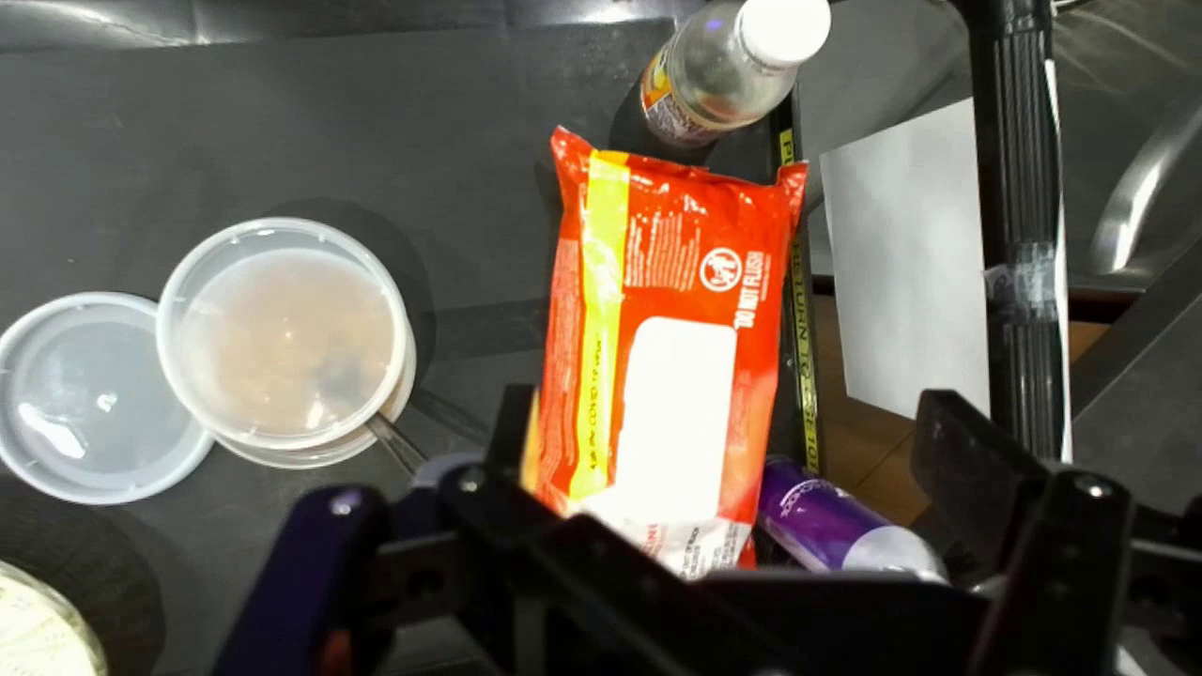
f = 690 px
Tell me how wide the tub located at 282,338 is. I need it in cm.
12.1 centimeters
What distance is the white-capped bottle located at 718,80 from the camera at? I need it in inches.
12.5 inches
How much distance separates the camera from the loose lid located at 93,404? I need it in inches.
15.1 inches
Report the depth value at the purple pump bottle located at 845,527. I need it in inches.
13.5 inches
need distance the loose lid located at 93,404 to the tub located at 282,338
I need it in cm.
12.0 centimeters
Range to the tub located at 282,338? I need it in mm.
365 millimeters
